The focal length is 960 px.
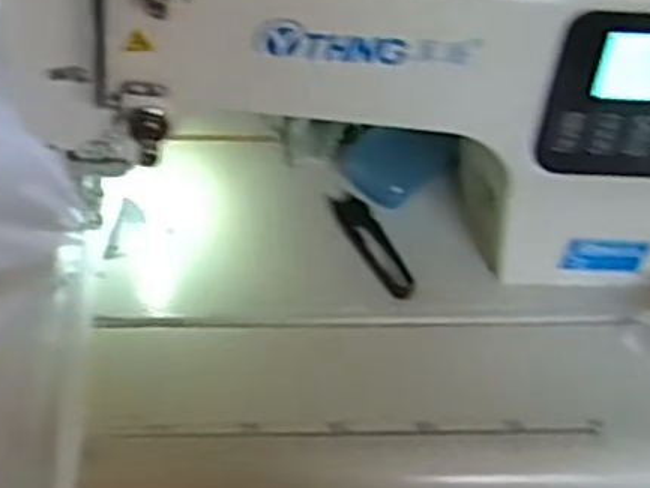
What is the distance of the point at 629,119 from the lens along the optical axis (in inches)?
22.20

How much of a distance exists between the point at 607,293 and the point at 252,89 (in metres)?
0.276

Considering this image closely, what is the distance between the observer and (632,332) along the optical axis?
0.647m

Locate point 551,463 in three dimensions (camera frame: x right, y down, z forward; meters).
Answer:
(0.129, 0.125, 0.588)

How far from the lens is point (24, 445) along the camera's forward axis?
0.524 meters

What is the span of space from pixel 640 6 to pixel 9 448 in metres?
0.417

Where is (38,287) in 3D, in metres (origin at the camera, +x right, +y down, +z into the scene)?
(-0.179, 0.027, 0.587)

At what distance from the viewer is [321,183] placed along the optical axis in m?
0.716

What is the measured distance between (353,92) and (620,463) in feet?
0.875

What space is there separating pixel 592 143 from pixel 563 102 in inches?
1.40

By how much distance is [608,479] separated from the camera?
591 mm

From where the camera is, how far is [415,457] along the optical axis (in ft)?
1.888

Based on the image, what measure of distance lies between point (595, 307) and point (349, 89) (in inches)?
8.83

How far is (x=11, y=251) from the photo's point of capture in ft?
1.947

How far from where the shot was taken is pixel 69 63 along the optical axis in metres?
0.511

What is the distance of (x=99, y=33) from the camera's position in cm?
47.8

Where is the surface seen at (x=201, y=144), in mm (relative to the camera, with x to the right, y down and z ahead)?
(-97, -78, 737)

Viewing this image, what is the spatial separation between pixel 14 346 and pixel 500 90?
1.052 feet
